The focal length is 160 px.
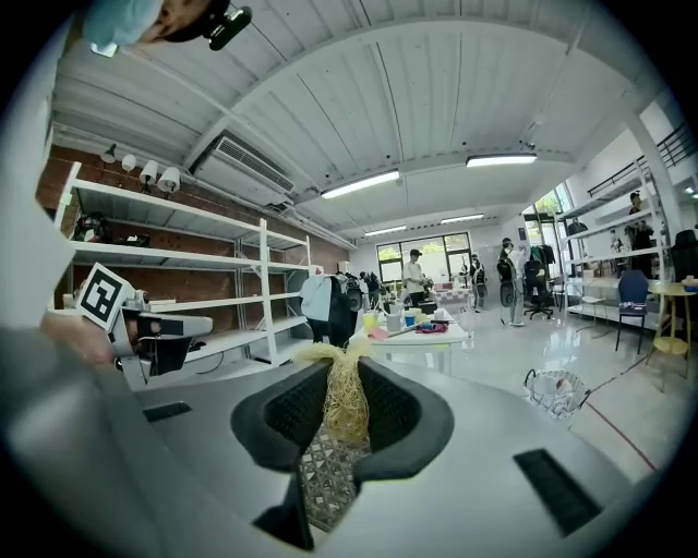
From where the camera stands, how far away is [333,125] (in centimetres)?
151.8

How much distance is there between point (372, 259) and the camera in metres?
5.380

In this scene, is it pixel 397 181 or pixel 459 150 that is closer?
pixel 459 150

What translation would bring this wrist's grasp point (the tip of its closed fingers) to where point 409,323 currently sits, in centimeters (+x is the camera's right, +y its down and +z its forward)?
(37.4, 22.3, 80.4)

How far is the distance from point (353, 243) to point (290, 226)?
2.726m

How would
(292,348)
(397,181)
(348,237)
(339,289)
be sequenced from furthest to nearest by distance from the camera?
(348,237)
(397,181)
(292,348)
(339,289)

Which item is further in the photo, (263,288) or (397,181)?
(397,181)

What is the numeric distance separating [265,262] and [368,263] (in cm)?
396.5

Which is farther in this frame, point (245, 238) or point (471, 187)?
point (471, 187)

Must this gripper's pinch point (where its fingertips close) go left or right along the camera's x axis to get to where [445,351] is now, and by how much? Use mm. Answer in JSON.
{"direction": "right", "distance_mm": 479}

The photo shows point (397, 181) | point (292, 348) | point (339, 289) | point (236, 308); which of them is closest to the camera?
point (339, 289)

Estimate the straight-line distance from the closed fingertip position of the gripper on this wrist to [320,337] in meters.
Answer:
1.395

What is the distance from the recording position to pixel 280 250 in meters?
2.937

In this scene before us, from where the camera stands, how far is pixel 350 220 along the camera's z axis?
442.8cm

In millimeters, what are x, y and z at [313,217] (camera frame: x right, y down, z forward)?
(-842, -1489, 3997)

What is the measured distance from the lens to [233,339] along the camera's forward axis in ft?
4.851

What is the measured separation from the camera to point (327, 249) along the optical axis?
187.78 inches

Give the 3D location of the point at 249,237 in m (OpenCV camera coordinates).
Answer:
(-1.350, -0.541, 2.057)

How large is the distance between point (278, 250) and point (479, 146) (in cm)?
373.6

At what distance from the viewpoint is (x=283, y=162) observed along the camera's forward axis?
2.013 meters

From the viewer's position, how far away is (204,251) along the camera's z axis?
5.550 ft

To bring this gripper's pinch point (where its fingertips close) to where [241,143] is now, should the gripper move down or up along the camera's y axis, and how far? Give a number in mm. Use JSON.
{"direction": "up", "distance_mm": 1647}

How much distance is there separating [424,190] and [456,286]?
2026 millimetres

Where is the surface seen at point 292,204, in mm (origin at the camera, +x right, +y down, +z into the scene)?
(-1009, -1345, 2860)

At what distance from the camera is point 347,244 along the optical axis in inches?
202.01

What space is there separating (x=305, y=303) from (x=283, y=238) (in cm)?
138.7

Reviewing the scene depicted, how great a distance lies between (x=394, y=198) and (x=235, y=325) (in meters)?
3.769
